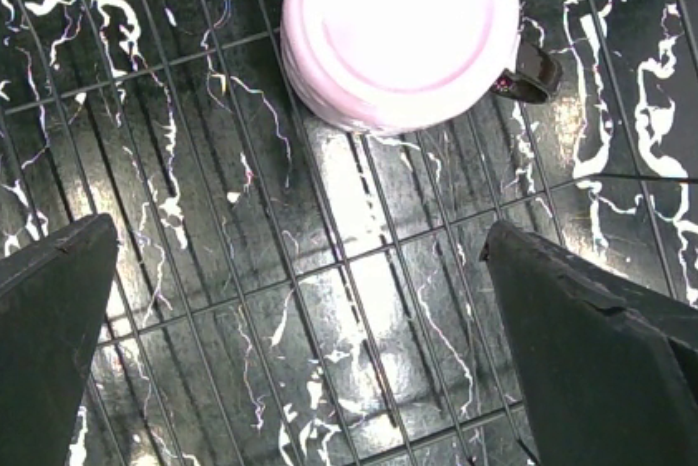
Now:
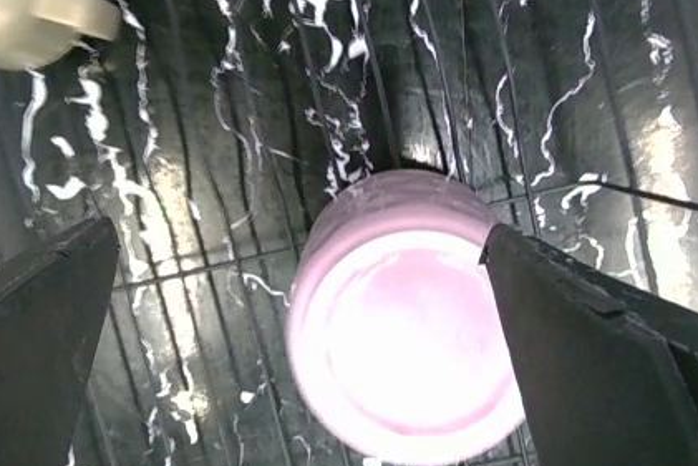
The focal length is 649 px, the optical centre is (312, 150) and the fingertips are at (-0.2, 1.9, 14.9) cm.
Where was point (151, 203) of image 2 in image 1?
[128, 12]
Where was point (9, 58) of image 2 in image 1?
out of view
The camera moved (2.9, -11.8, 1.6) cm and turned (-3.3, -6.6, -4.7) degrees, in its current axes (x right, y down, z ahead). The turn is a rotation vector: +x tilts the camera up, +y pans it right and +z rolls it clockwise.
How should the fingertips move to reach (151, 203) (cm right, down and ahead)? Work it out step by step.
Match in image 1: (128, 12)
Lens distortion: small
With the camera's turn undone = (128, 12) rotated by (3.3, 6.6, 4.7) degrees = (218, -35)
Shift in y = -35 - 203 = -238 px
Pixels from centre = -35 - 150 = -185 px
Depth = (focal length * move down - pixels from centre * move ahead) / shift = (649 * (-11.8) - (-185) * 1.6) / (-238) = (-7658.2 - (-296)) / (-238) = -7362.2 / (-238) = 30.9 cm
Right of the camera = (x - centre x) * depth / focal length = (151 - 312) * 30.9 / 649 = -7.7 cm
Down from the camera = (y - centre y) * depth / focal length = (203 - 150) * 30.9 / 649 = 2.5 cm
From the fingertips = (right, down, depth) - fingertips = (-7.7, 2.5, 30.9) - (-0.2, 1.9, 14.9) = (-7.5, 0.6, 16.0) cm
Is that point where the fingertips would close? no
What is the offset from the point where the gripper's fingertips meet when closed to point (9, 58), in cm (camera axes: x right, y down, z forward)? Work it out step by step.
Match in image 1: out of view, so can't triangulate
Depth by eye: about 25.3 cm
Right of the camera = (x - centre x) * depth / focal length = (9 - 312) * 25.3 / 649 = -11.8 cm
Down from the camera = (y - centre y) * depth / focal length = (58 - 150) * 25.3 / 649 = -3.6 cm
From the fingertips = (right, down, depth) - fingertips = (-11.8, -3.6, 25.3) - (-0.2, 1.9, 14.9) = (-11.6, -5.5, 10.4) cm
Is that point where the fingertips would close? no
